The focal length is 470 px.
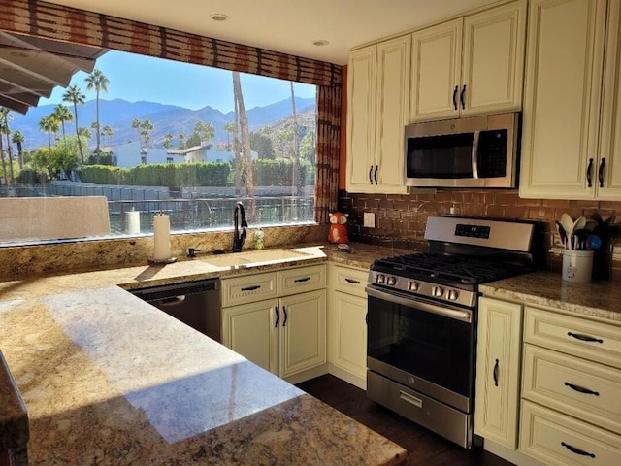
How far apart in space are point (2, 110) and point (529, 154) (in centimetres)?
290

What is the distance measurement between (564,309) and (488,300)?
0.36 metres

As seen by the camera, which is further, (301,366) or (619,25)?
(301,366)

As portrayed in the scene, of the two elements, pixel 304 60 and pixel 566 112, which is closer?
pixel 566 112

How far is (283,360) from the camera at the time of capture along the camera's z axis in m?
3.19

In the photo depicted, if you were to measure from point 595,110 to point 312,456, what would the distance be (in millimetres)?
2165

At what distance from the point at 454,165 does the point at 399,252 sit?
0.86 metres

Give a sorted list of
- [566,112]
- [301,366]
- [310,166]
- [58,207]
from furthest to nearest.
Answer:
[310,166] > [301,366] > [58,207] > [566,112]

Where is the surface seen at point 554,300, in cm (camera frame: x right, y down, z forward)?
(108, 30, 208)

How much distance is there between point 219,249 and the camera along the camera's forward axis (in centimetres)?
346

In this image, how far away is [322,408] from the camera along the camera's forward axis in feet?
3.54

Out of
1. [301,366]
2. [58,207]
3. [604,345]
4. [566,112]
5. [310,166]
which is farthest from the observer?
[310,166]

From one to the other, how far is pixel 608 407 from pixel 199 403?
1.79m

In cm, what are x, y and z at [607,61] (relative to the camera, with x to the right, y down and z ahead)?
(138, -79, 219)

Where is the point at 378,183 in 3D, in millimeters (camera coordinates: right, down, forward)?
(486, -348, 3355)

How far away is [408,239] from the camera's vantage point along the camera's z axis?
11.6 feet

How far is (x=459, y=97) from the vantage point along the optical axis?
2.79 metres

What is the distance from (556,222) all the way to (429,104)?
3.43 ft

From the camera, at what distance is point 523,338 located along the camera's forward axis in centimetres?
224

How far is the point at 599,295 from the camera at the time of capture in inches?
84.5

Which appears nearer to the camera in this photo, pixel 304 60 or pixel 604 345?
pixel 604 345

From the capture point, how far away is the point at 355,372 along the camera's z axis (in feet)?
10.6

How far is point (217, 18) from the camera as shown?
2818 millimetres
